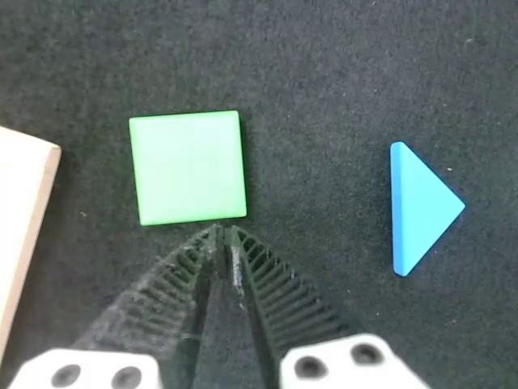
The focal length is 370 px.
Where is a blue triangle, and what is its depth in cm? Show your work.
Location: (418, 207)
Edges: (391, 209), (464, 207)
Span in pixels = √((464 − 391)² + (209 − 207)²) = 73 px
Real span ≈ 2.5 cm
Distance = focal length × real span ÷ span in pixels = 370 × 2.5 ÷ 73 = 12.7 cm
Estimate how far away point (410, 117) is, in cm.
13.7
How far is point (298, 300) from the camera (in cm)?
9.5
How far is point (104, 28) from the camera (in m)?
0.12
